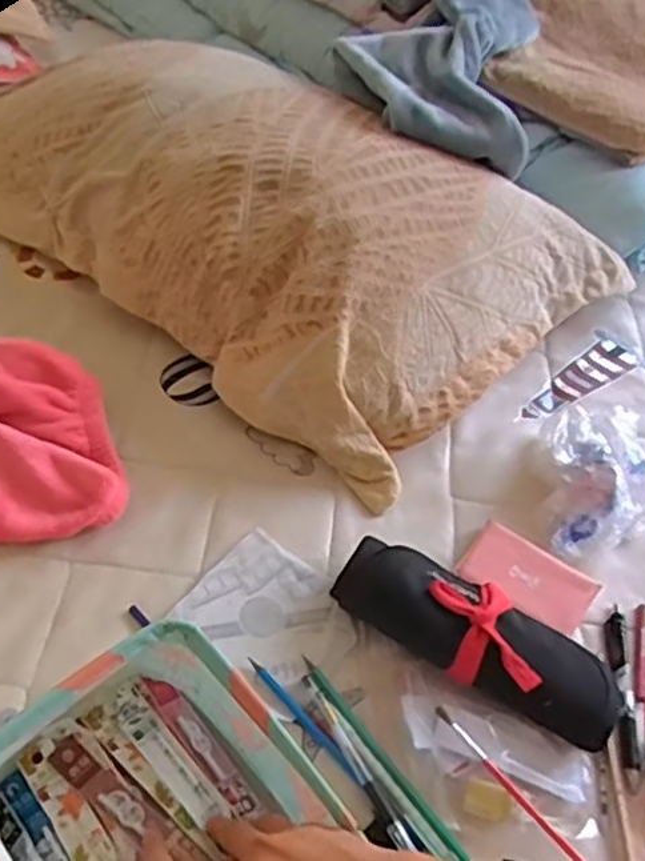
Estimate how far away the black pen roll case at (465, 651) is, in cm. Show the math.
Edges: (351, 556), (617, 723)
Physical size ≈ 23.8 cm
Size in pixels = √((617 - 351)² + (723 - 556)²) = 314 px
Focal length ≈ 770 px
Distance from the camera = focal length · physical size / size in pixels = 770 · 23.8 / 314 = 58.4 cm
